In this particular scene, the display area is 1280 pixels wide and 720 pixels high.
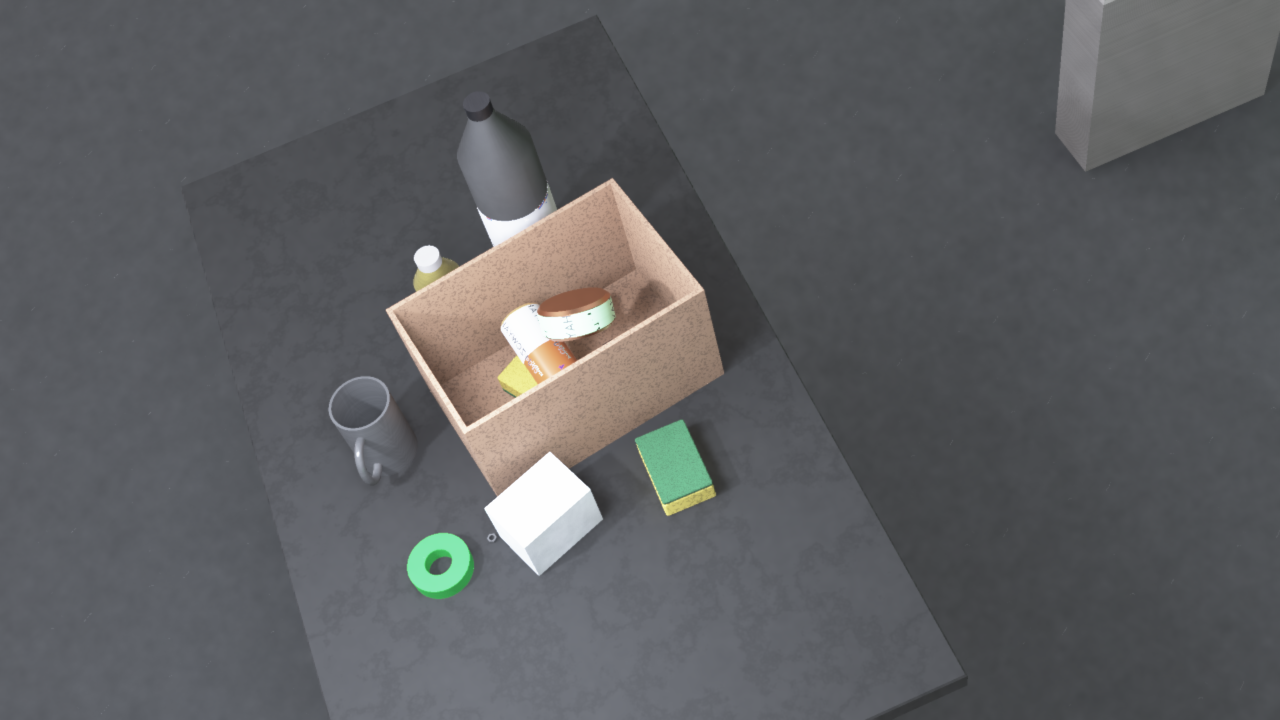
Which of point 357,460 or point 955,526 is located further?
point 955,526

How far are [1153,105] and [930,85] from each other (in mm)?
427

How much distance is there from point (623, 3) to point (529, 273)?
1483 millimetres

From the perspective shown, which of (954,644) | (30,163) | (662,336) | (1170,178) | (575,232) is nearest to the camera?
(662,336)

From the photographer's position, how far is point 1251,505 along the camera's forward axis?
7.477 ft

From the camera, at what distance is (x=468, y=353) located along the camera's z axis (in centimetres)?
181.1

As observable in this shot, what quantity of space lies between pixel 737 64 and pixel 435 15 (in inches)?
26.80

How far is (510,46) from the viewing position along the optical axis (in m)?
3.095

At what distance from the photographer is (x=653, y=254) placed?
5.680ft

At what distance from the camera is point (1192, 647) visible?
217.8 cm

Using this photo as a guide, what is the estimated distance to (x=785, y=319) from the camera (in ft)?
8.565

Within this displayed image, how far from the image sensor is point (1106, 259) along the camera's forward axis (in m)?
2.562

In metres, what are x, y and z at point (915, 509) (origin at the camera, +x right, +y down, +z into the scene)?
(0.434, 0.235, 2.373)

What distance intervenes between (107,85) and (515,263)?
1.872m

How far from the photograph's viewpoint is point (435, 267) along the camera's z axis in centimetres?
175.3

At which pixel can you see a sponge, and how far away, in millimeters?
[675, 467], 1673 millimeters

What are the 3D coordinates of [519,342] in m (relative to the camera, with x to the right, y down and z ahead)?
(-0.138, -0.020, 1.720)

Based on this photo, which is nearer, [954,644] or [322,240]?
[322,240]
